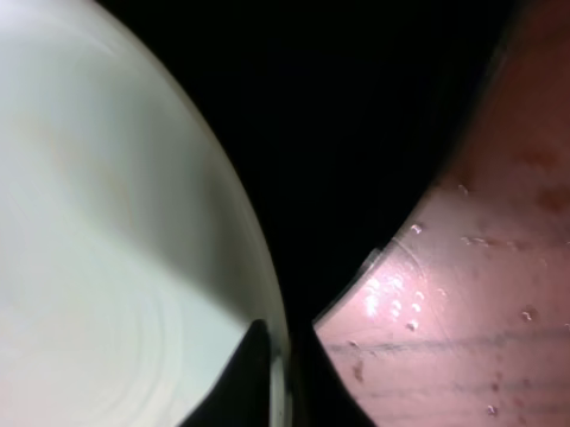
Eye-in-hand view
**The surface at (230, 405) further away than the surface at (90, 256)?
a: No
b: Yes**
a

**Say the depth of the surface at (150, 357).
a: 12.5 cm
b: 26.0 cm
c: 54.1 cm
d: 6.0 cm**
a

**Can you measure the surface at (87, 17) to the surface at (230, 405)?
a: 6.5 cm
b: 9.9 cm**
b

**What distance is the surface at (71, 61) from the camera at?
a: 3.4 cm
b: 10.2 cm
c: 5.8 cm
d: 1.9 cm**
b

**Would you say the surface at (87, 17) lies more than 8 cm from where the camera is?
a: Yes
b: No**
a

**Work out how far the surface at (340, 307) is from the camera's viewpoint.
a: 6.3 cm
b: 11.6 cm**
b

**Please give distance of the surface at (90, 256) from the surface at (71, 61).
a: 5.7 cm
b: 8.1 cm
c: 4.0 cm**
a

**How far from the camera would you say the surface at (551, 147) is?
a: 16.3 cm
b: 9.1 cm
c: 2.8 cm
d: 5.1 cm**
b

